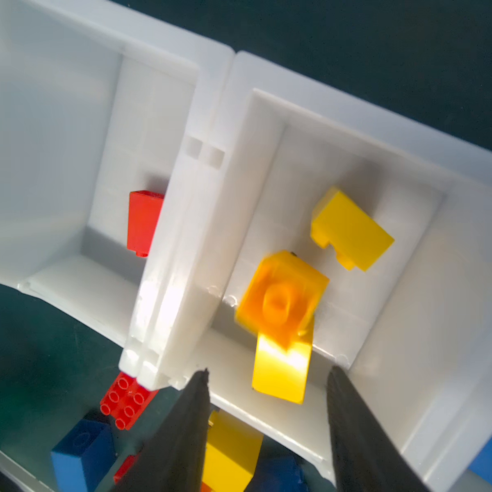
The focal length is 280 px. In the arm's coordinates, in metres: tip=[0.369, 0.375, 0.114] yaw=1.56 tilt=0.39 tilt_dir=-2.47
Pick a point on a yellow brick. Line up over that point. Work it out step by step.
Yellow brick: pixel (282, 298)
Going straight down, the gripper lands at: (283, 313)
Offset right in the image ≈ -0.001 m
Offset up in the image ≈ 0.007 m
Image right, in the arm's axes = (cos(yaw), sin(yaw)) = (cos(1.56), sin(1.56)) = (0.011, 1.000)
Image up, in the arm's axes = (-sin(yaw), cos(yaw)) = (-1.000, 0.011)
Move = offset right * image right + offset up * image up = -0.001 * (0.011, 1.000) + 0.007 * (-1.000, 0.011) = (-0.007, -0.001) m
New position = tip + move = (0.369, 0.375) + (-0.007, -0.001) = (0.362, 0.374) m
Length of the move = sqrt((-0.007)^2 + (-0.001)^2) = 0.007 m
Lined up before moving (within 0.02 m)? 0.007 < 0.02, so yes
